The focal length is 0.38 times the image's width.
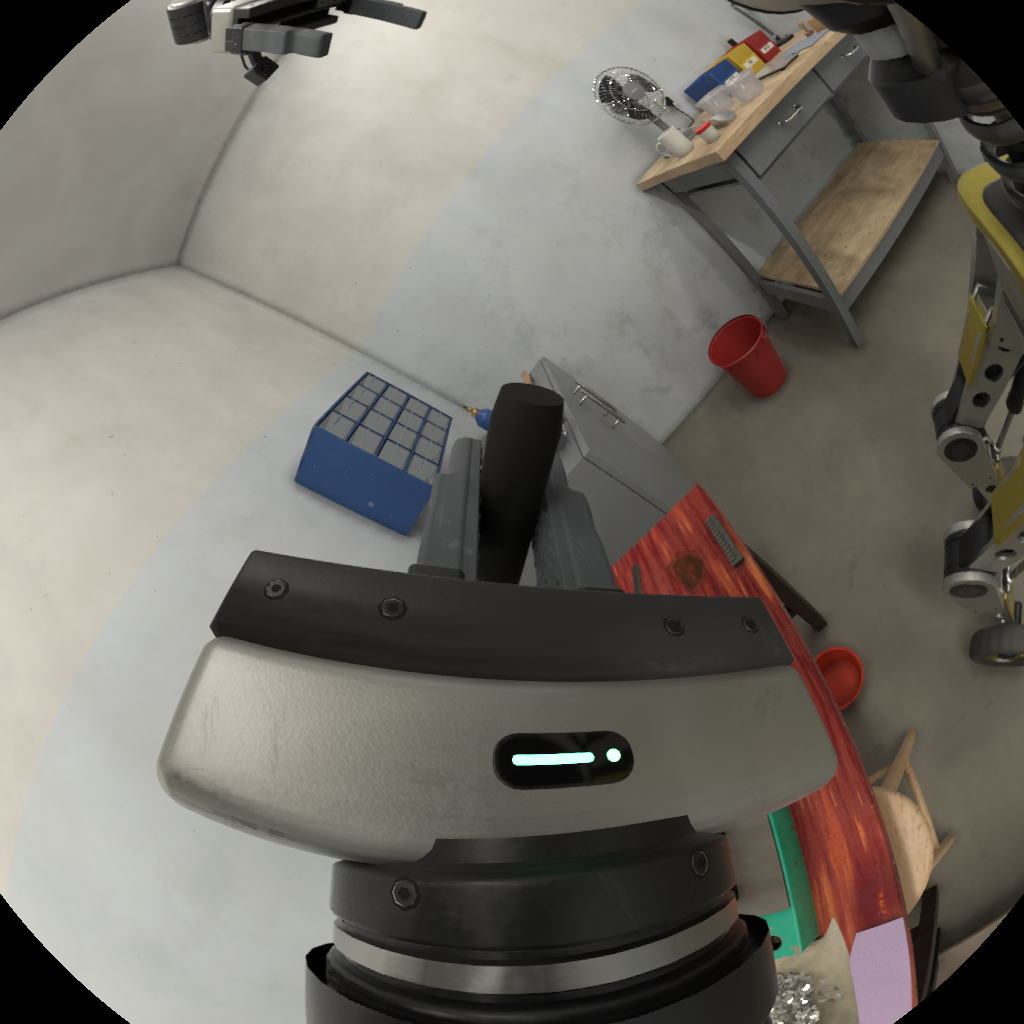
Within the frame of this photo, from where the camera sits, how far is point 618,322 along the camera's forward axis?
146.7 cm

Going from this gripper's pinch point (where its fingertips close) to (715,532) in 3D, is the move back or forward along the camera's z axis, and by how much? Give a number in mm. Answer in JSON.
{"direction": "forward", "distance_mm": 320}

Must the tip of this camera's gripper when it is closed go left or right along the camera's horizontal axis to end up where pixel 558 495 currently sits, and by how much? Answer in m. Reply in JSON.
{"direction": "right", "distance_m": 0.018}

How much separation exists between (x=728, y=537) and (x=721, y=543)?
0.01 m

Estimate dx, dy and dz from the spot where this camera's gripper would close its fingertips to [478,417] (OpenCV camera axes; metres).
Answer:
(-0.122, -0.334, 1.252)

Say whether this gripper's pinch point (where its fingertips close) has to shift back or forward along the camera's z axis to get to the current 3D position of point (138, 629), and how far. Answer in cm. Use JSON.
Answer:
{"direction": "forward", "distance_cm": 21.1}

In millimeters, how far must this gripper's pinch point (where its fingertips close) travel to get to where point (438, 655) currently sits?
106

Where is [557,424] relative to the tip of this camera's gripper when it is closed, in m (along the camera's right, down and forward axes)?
(0.015, -0.005, -0.050)

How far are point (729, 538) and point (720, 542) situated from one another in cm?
1.4

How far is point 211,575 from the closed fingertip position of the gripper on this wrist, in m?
0.64

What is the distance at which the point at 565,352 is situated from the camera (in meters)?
1.55

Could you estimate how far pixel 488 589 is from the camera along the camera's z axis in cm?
6.6

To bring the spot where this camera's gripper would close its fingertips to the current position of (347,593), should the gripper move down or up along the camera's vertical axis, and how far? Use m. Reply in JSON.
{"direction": "down", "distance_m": 0.032}

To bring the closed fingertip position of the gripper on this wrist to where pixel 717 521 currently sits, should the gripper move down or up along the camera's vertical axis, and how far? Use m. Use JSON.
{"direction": "down", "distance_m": 0.032}

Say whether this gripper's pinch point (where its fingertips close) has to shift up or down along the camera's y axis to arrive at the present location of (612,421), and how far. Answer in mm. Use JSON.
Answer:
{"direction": "up", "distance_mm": 275}

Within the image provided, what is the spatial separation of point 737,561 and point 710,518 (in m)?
0.09

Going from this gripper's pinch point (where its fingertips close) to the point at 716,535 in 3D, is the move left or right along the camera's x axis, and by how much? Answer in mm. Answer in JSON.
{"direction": "right", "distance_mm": 279}

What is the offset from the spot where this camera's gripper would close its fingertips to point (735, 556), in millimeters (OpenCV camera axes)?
(285, 75, 276)

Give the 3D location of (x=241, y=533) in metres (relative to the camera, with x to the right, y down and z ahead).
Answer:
(-0.516, 0.041, 0.608)

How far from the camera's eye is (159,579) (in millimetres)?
436
